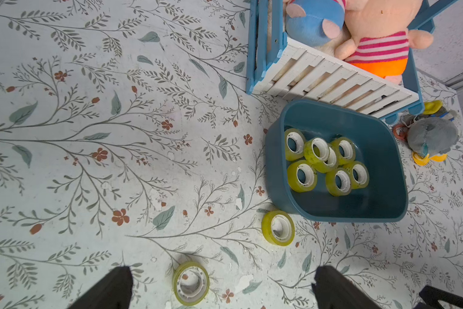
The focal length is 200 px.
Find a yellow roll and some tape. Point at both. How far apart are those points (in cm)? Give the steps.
Yellow roll: pixel (300, 186), depth ≈ 33.2 cm
Tape: pixel (191, 276), depth ≈ 25.5 cm
Difference across the image ≈ 19.0 cm
Depth difference = 33.2 − 25.5 = 7.7 cm
Distance = √(difference across the image² + depth difference²) = √(19.0² + 7.7²) = 20.5 cm
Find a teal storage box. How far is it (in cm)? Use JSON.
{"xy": [377, 203], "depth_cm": 37.7}
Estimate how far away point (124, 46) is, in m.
0.291
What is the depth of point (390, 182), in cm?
36.8
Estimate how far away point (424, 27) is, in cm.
37.6
